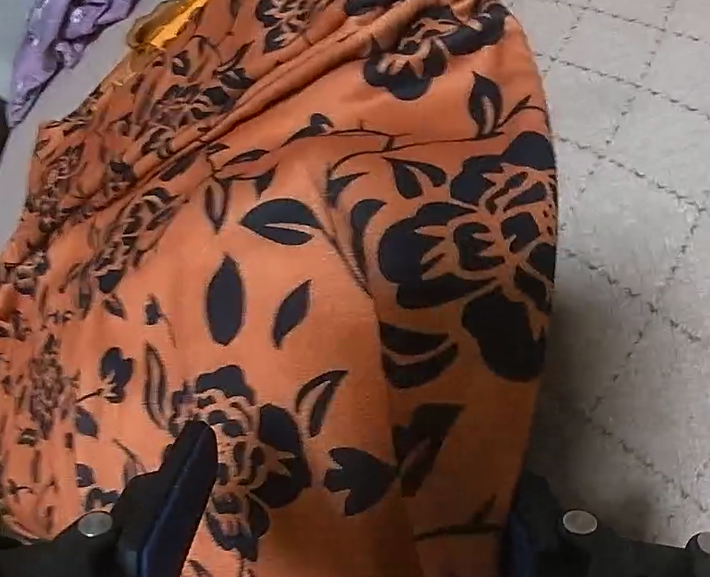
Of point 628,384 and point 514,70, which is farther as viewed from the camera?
point 514,70

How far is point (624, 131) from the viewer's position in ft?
0.38

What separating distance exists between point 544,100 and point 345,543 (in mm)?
134

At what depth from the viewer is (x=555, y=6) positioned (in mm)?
143

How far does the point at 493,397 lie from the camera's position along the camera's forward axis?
0.09m

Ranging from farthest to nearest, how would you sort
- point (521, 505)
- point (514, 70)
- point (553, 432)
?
1. point (514, 70)
2. point (553, 432)
3. point (521, 505)

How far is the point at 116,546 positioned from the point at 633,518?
0.10 meters

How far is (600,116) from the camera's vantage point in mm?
120

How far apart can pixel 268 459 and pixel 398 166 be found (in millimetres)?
80

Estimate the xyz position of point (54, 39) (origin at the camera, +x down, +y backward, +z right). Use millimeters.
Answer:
(-393, -567, -461)

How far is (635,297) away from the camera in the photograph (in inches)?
3.92

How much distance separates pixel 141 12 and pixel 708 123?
647 millimetres

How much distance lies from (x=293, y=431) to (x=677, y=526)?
0.297 ft

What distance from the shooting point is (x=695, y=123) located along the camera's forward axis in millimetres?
102

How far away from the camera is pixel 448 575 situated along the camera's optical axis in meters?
0.08

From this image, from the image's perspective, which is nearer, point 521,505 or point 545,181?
point 521,505

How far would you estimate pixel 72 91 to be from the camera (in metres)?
0.55

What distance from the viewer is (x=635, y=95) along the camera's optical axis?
0.12 metres

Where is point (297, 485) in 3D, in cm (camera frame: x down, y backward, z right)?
(4.6, -10.5, -1.3)

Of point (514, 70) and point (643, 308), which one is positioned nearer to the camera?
point (643, 308)

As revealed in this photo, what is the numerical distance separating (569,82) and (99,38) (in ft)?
2.41

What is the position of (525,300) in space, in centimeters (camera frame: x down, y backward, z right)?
(0.2, -10.1, 3.7)

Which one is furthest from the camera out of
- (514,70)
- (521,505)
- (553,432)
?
(514,70)
